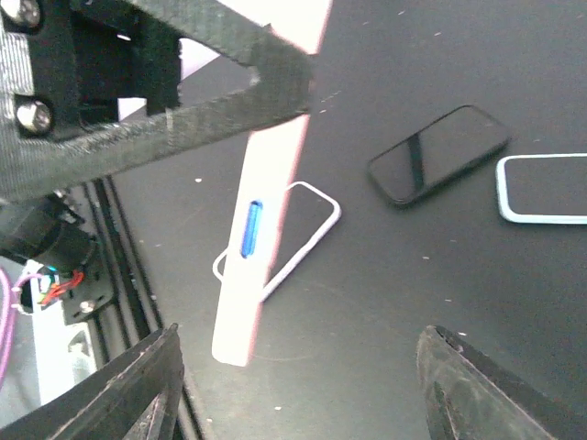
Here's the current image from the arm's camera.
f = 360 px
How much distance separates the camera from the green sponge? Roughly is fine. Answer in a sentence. I'd need a view that shows the green sponge, and this one doesn't.
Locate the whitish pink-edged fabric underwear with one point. I'd need a view that shows the whitish pink-edged fabric underwear, and this one doesn't.
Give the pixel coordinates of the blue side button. x=251, y=226
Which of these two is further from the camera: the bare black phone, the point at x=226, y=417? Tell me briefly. Farther: the bare black phone
